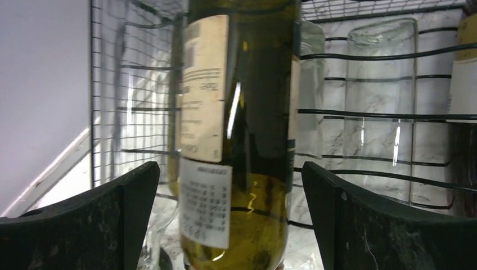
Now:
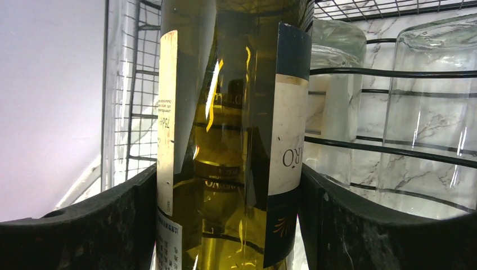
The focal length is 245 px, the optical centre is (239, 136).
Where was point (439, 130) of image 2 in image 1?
[379, 107]
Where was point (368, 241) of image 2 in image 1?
on the gripper
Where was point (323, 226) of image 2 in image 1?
on the gripper
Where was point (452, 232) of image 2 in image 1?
on the gripper
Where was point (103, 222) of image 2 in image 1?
on the gripper
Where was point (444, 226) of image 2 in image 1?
on the gripper
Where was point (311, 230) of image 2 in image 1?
on the gripper
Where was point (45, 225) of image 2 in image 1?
on the gripper
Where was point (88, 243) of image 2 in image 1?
on the gripper
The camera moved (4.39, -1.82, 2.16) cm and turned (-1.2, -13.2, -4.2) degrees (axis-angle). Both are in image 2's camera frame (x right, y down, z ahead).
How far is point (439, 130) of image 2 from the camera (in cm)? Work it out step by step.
In image 1: (379, 107)
Lens distortion: small
With the camera's turn undone = (379, 107) rotated by (1.2, 13.2, 4.2) degrees = (470, 110)
Shift in x = 470 - 439 = 31 px
Pixels from centre = 470 - 239 = 231 px
Depth = (focal length * move right - pixels from centre * move ahead) / shift = (245 * 4.39 - 231 * 2.16) / 31 = (1075.55 - 498.96) / 31 = 576.59 / 31 = 18.6 cm
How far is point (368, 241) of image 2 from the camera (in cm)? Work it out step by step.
In image 1: it moves with the camera, so can't triangulate
Depth ~ 6.2 cm
